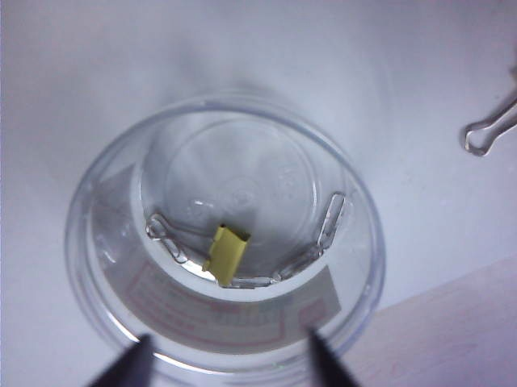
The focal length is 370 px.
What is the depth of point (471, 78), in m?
0.15
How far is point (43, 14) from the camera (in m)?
0.15
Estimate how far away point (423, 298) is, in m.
0.26
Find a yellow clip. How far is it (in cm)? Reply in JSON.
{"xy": [229, 245], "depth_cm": 17.2}
